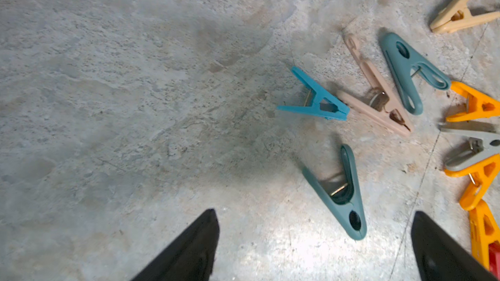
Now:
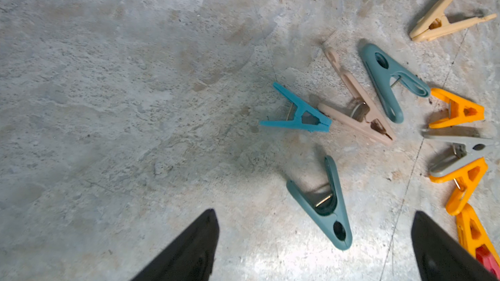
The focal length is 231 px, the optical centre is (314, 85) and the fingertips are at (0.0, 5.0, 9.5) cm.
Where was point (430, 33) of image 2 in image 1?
[452, 24]
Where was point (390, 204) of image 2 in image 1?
[405, 197]
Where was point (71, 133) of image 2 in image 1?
[84, 109]
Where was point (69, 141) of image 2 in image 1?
[81, 117]
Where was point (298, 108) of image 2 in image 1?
[317, 94]
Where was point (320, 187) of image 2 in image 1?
[335, 176]
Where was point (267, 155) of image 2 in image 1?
[283, 141]
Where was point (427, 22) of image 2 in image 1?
[449, 13]
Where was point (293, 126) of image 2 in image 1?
[311, 112]
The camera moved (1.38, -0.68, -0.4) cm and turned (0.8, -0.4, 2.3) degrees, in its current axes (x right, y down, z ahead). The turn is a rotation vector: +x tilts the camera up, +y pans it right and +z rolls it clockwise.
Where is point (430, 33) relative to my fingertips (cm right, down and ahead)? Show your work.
Match in image 1: (452, 24)
Lens distortion: small
Without the rotation = (452, 24) rotated by (-0.8, 0.4, -2.3) degrees = (451, 22)
Parallax in x = 451 − 430 = 21 px
Pixels from centre = 451 − 314 = 137 px
Depth = (focal length × move right − pixels from centre × move ahead) / parallax = (231 × 1.38 − 137 × (-0.4)) / 21 = (318.78 − (-54.8)) / 21 = 373.58 / 21 = 17.8 cm
Right of the camera ≈ 9.0 cm
Down from the camera ≈ -3.8 cm
Offset = (right, down, depth) − fingertips = (9.0, -3.8, 17.8) − (0.0, 5.0, 9.5) = (9.0, -8.8, 8.3) cm
Between the fingers? no
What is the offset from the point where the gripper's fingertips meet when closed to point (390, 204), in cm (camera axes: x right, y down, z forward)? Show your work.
Match in image 1: (405, 197)
Lens distortion: small
Without the rotation = (405, 197) rotated by (-0.8, 0.4, -2.3) degrees = (412, 198)
Parallax in x = 412 − 390 = 22 px
Pixels from centre = 412 − 314 = 98 px
Depth = (focal length × move right − pixels from centre × move ahead) / parallax = (231 × 1.38 − 98 × (-0.4)) / 22 = (318.78 − (-39.2)) / 22 = 357.98 / 22 = 16.3 cm
Right of the camera ≈ 5.4 cm
Down from the camera ≈ 7.9 cm
Offset = (right, down, depth) − fingertips = (5.4, 7.9, 16.3) − (0.0, 5.0, 9.5) = (5.4, 2.9, 6.8) cm
Between the fingers? no
